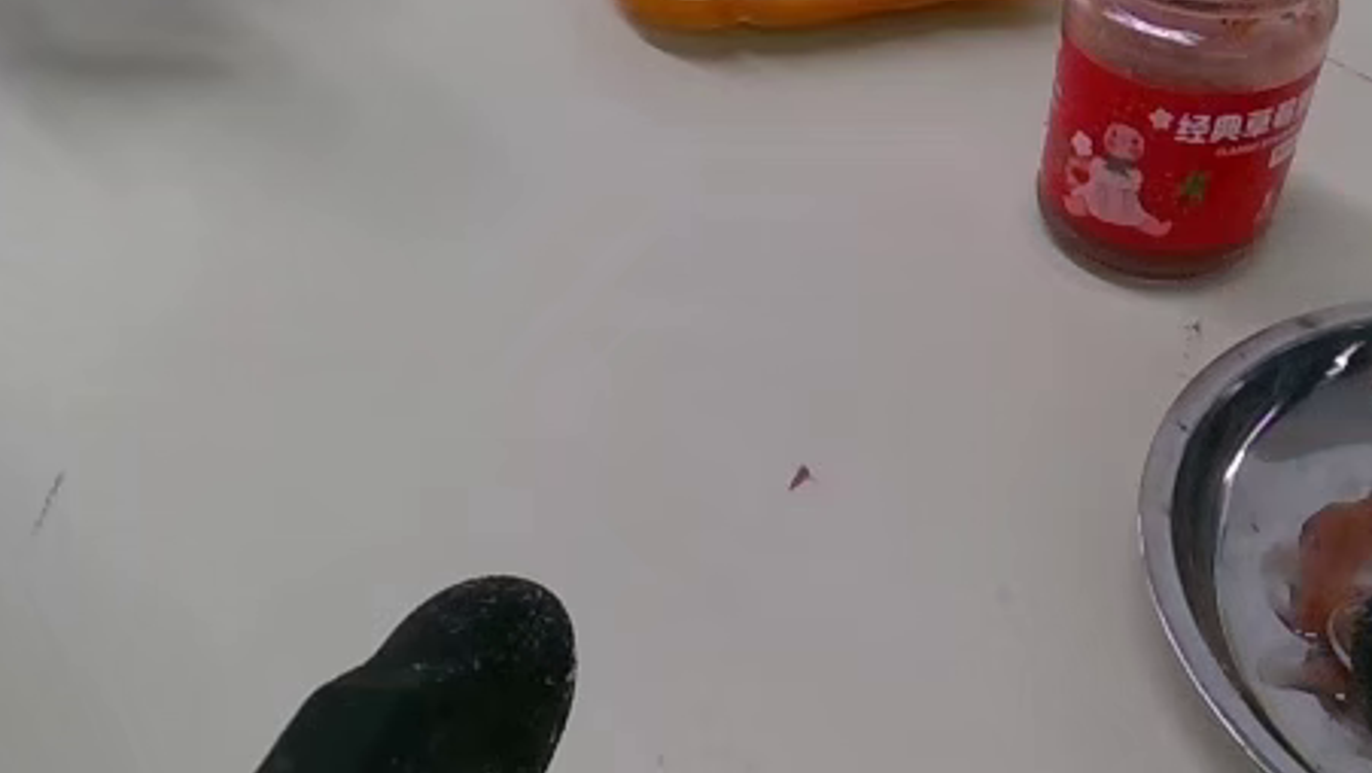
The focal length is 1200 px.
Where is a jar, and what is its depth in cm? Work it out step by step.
Location: (1190, 65)
Edge pixels: (1062, 28), (1310, 90)
Apparent size = sqrt((1310 - 1062)^2 + (90 - 28)^2) = 256 px
Actual size ≈ 5.5 cm
Distance from the camera = focal length * actual size / apparent size = 1200 * 5.5 / 256 = 25.8 cm
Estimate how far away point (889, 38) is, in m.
0.359
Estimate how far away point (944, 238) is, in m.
0.299
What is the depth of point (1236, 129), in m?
0.258
